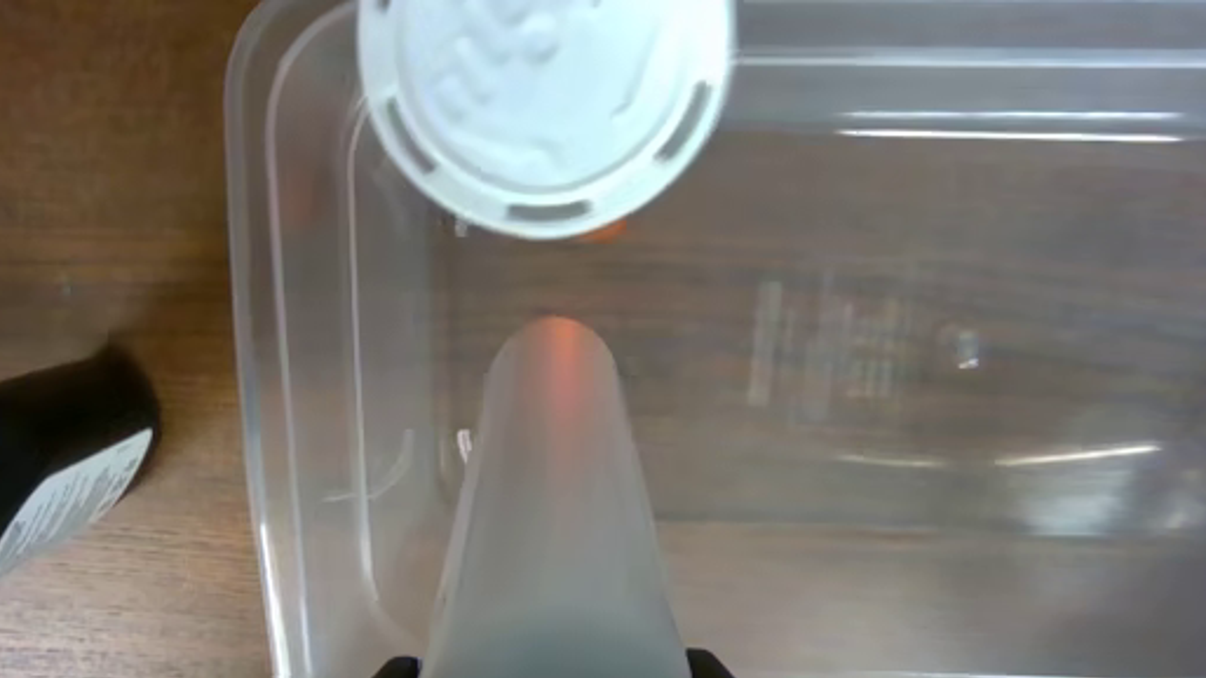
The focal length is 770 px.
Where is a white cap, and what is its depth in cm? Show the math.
Location: (543, 102)
Edges: (371, 119), (716, 119)
Size in the image = 716 - 371 = 345 px
Real size ≈ 3.1 cm
Distance = focal length · real size / size in the image = 770 · 3.1 / 345 = 6.9 cm
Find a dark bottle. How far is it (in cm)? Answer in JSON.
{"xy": [10, 460], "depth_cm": 16.8}
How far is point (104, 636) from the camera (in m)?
0.247
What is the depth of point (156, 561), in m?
0.239
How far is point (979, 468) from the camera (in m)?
0.222
